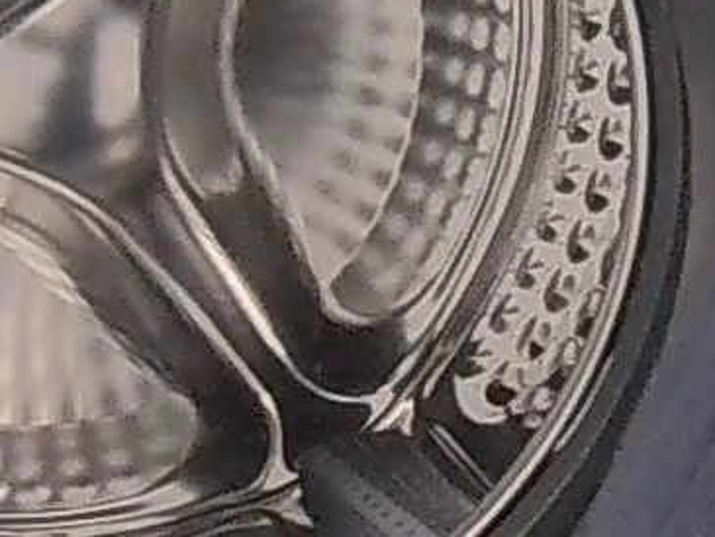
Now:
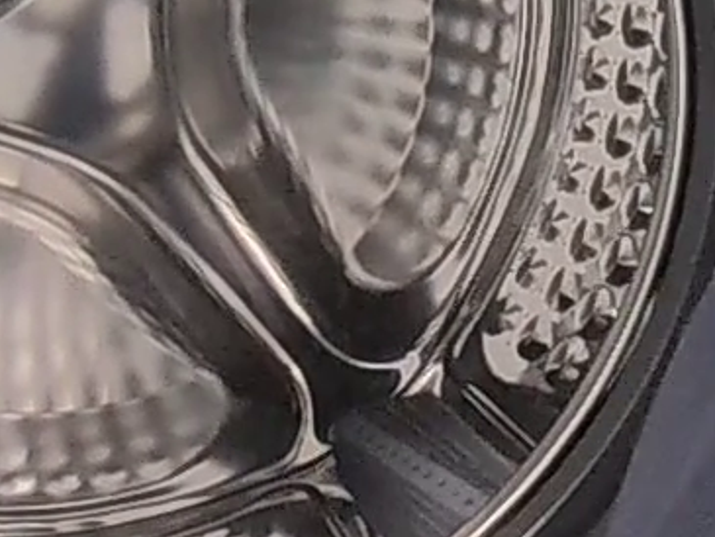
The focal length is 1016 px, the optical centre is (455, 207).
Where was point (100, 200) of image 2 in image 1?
[83, 225]
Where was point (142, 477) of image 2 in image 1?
[111, 493]
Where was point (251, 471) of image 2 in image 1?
[218, 494]
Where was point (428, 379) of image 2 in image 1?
[397, 415]
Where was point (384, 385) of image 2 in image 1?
[353, 419]
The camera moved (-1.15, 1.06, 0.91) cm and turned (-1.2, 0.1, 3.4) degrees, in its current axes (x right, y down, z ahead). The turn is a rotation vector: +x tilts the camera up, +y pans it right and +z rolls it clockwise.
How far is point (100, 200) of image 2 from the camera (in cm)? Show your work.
Match in image 1: (83, 225)
Lens distortion: too large to triangulate
Estimated depth ≈ 43.5 cm
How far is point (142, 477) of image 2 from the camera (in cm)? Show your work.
Match in image 1: (111, 493)
Lens distortion: too large to triangulate
Estimated depth ≈ 48.4 cm
